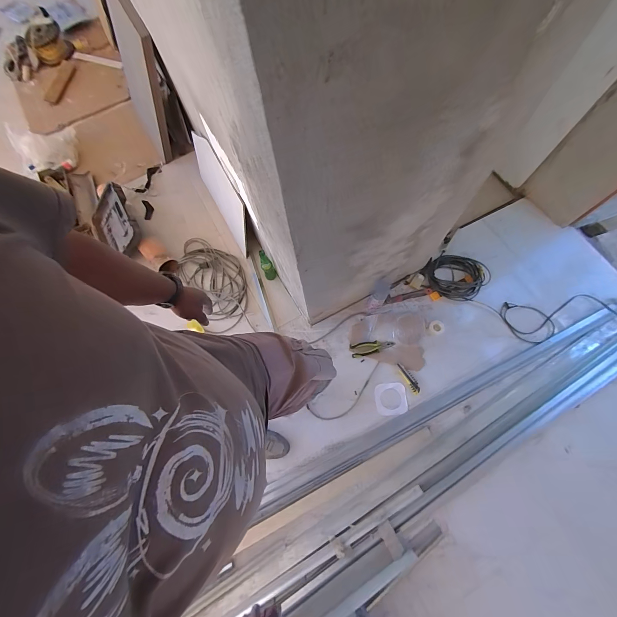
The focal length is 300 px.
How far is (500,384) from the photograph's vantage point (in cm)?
127.4

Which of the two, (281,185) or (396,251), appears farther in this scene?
(396,251)

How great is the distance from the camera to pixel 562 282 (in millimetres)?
1460

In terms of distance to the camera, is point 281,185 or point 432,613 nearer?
point 281,185

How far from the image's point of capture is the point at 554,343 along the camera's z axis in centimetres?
131.9

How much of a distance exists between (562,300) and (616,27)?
39.40 inches

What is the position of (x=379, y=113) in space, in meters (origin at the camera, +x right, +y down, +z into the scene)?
(0.116, -0.317, 0.487)

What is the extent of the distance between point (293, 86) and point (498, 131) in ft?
1.917

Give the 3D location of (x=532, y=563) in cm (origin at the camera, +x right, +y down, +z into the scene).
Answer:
(82.5, 94.0, 110.4)

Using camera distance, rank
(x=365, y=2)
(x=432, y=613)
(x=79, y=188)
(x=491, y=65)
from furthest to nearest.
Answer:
(x=79, y=188)
(x=432, y=613)
(x=491, y=65)
(x=365, y=2)

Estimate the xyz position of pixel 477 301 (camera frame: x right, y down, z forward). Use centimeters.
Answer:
(79.7, -3.4, 140.9)

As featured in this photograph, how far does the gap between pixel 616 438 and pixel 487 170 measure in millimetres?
1255

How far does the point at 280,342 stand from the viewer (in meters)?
0.671

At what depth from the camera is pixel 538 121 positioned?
4.112 ft

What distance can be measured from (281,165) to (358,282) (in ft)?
2.523

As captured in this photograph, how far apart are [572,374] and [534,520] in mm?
607

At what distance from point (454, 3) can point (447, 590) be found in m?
1.645

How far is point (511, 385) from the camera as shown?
1.271 m

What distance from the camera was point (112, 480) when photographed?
197 mm

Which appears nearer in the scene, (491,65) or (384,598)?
(491,65)

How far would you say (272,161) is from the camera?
1.541 ft

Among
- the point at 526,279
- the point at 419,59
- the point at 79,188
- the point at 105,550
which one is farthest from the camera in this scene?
the point at 79,188

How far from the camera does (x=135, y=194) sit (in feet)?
5.415
